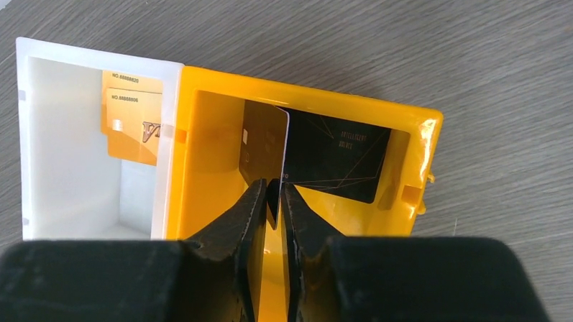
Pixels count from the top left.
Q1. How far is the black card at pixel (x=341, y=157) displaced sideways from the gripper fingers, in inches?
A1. Looks like 1.7 in to the right.

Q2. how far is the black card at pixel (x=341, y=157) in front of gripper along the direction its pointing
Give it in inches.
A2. Approx. 1.5 in.

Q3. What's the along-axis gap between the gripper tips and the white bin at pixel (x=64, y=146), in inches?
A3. 2.5 in from the fingertips.

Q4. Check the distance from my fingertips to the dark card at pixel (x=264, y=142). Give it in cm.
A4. It measures 2.7 cm.

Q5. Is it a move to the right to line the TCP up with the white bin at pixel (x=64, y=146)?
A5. no

